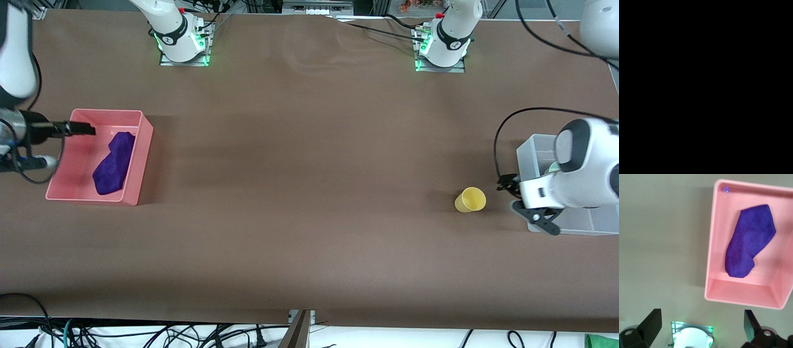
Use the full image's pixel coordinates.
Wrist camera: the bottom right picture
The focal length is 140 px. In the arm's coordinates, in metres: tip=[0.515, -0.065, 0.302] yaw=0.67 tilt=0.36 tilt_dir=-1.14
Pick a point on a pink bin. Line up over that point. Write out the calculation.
Pink bin: pixel (742, 297)
Going straight down, the gripper lands at: (717, 236)
Gap right in the image ~ 0.082 m
Gap up in the image ~ -0.177 m
Image right, in the arm's axes = (cos(yaw), sin(yaw)) = (cos(0.67), sin(0.67)) = (0.784, 0.621)
Image up, in the arm's axes = (-sin(yaw), cos(yaw)) = (-0.621, 0.784)
Move = gap right * image right + gap up * image up = 0.082 * (0.784, 0.621) + (-0.177) * (-0.621, 0.784) = (0.174, -0.088) m
Target = tip + move = (0.515, -0.065) + (0.174, -0.088) = (0.689, -0.153) m
Length of the move = sqrt(0.174**2 + (-0.088)**2) = 0.195 m
Lined up before the move (within 0.02 m)? 0.195 >= 0.02, so no
